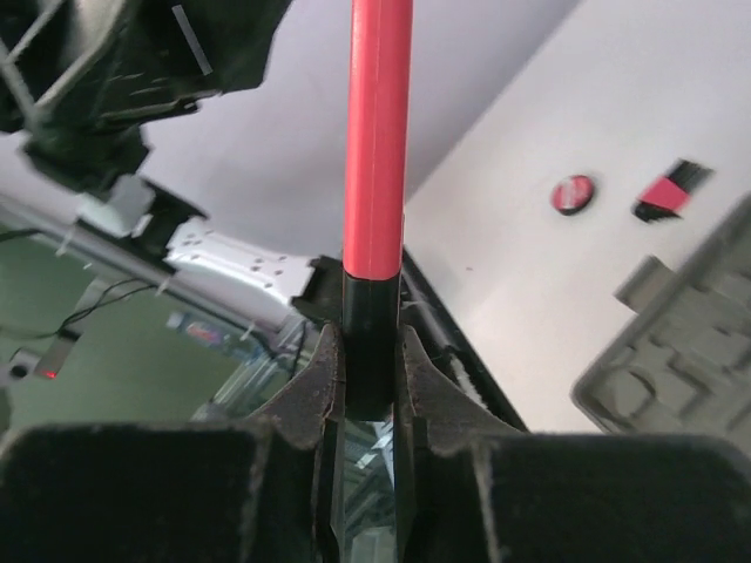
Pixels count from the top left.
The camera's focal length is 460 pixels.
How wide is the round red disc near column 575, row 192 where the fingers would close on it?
4.4 cm
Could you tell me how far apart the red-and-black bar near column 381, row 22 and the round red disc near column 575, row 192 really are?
41.2 cm
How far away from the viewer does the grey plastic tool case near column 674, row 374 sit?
31.0 cm
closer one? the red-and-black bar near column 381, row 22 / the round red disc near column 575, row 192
The red-and-black bar
